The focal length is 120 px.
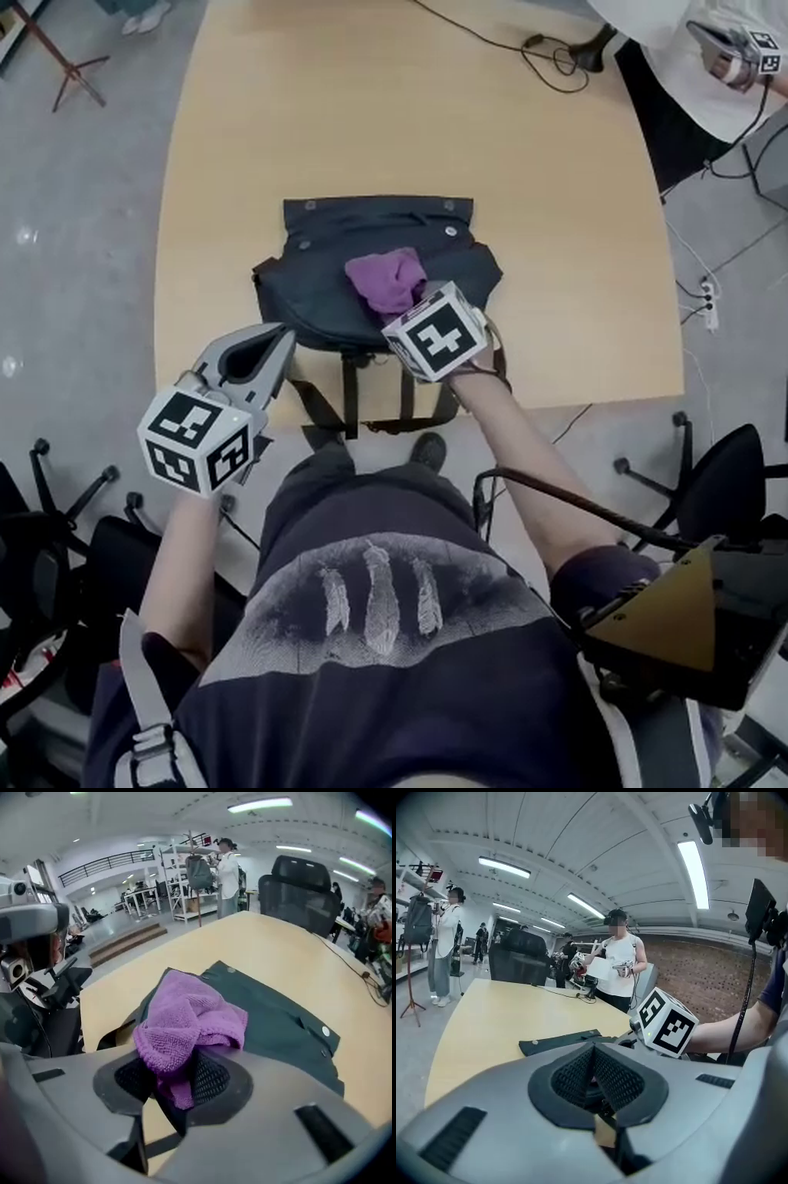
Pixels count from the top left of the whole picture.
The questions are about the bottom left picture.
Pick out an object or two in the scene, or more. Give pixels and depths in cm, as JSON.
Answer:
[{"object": "cloth", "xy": [190, 1023], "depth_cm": 8.4}]

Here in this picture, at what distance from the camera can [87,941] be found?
251.7 centimetres

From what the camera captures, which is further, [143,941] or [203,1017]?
[143,941]

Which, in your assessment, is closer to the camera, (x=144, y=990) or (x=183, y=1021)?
(x=183, y=1021)

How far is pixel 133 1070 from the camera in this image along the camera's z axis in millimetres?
62

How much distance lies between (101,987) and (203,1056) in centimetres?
34.9

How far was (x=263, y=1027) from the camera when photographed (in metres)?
0.174

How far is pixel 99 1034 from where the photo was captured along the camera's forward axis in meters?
0.179

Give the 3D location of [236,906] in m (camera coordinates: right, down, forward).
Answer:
(0.667, -1.256, 1.580)

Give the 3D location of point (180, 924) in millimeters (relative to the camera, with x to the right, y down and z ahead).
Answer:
(-368, -1639, 2752)

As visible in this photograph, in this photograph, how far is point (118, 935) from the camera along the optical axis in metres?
2.361

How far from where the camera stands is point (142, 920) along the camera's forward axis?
2999mm

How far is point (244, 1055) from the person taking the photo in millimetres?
74

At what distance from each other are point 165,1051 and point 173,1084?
0.047 m

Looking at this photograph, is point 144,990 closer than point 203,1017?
No

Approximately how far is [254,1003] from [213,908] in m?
4.006

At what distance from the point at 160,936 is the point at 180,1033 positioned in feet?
8.959

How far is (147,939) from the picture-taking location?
7.510 feet
